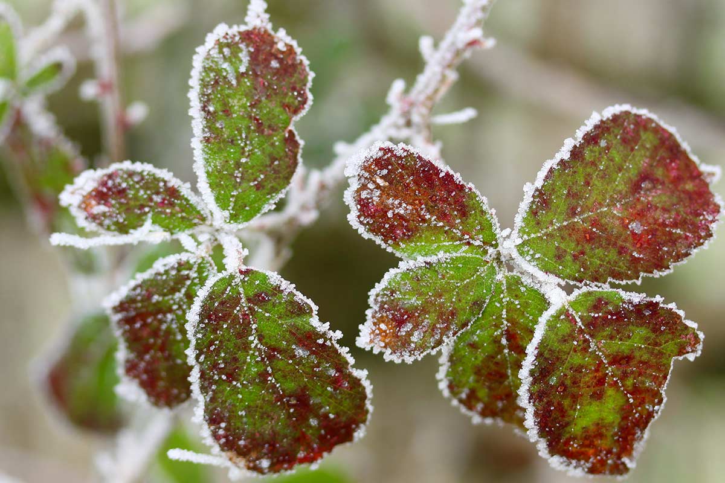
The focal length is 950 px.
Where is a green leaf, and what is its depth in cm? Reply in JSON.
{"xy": [272, 374], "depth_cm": 15.5}
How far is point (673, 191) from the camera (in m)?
0.157
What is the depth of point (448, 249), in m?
0.158
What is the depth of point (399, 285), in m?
0.154
